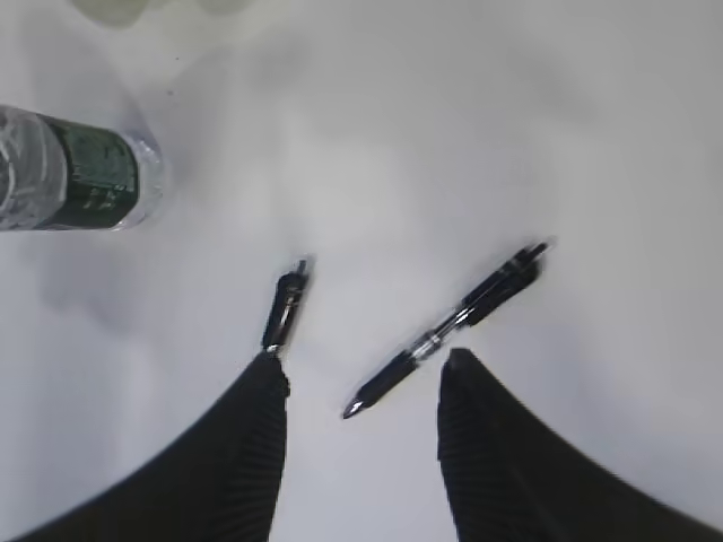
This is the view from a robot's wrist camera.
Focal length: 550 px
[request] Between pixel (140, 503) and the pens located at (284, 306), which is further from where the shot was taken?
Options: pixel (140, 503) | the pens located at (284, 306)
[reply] the pens located at (284, 306)
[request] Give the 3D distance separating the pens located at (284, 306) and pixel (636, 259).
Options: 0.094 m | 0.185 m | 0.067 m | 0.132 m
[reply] 0.185 m
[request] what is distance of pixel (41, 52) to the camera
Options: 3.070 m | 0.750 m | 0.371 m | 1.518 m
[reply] 0.371 m
